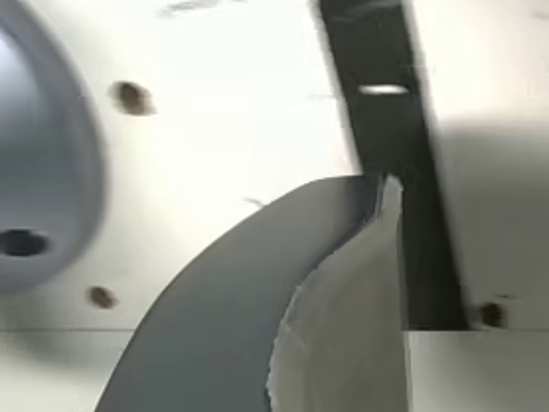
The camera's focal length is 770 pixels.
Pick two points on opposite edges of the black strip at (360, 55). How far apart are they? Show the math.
Physical size ≈ 1.7 cm
Edges: (334, 62), (409, 43)
Size in the image = √((409 − 334)² + (62 − 43)²) = 77 px
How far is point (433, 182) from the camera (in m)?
0.180
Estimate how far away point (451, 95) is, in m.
0.166
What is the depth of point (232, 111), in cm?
18.1
